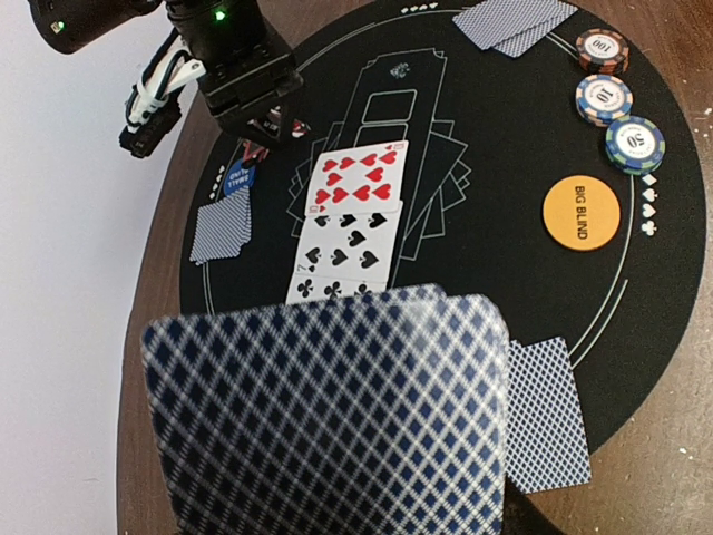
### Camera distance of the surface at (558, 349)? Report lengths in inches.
7.5 in

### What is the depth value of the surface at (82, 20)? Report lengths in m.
0.136 m

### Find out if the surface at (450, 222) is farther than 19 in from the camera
no

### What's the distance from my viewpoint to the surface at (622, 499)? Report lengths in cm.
15.1 cm

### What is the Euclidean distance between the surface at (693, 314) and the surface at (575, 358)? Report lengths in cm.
7.7 cm

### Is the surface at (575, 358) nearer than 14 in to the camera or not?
yes

